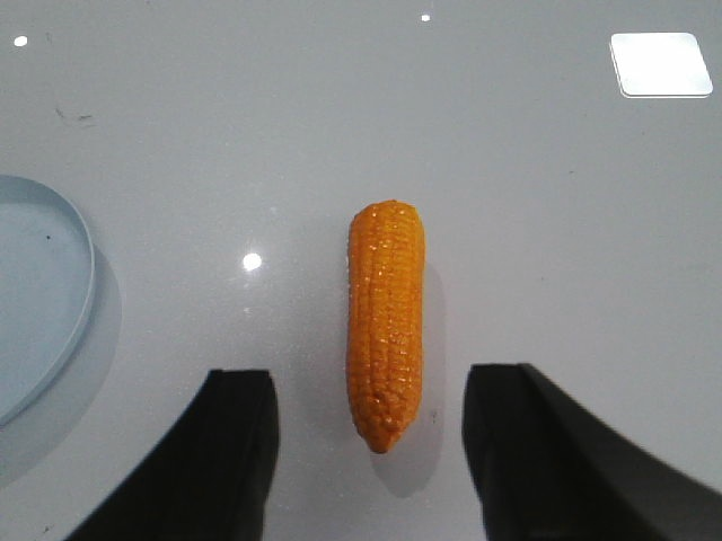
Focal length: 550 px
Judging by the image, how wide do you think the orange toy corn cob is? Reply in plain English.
0.037m, roughly.

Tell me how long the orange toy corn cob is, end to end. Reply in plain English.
I'd put the orange toy corn cob at 0.134m.

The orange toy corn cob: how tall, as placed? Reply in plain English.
Its top is 0.045m up.

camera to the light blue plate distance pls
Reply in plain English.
Maybe 0.354m.

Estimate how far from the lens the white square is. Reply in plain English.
Roughly 0.418m from the viewpoint.

